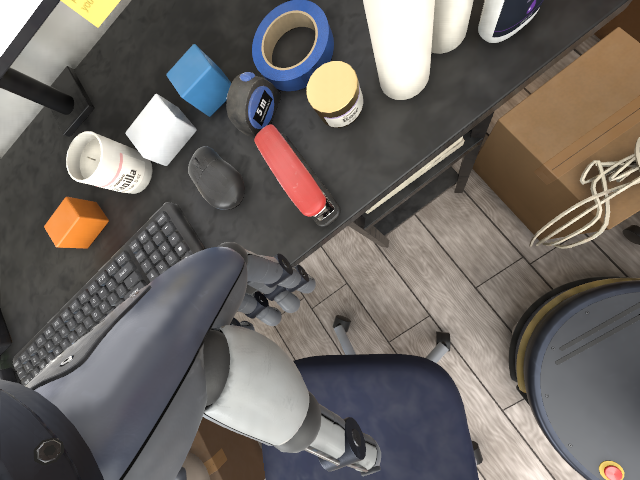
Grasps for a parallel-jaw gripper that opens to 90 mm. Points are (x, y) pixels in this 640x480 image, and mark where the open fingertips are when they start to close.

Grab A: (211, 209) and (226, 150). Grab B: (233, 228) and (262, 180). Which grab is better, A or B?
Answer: A

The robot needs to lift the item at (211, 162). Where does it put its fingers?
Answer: [[200, 199], [239, 156]]

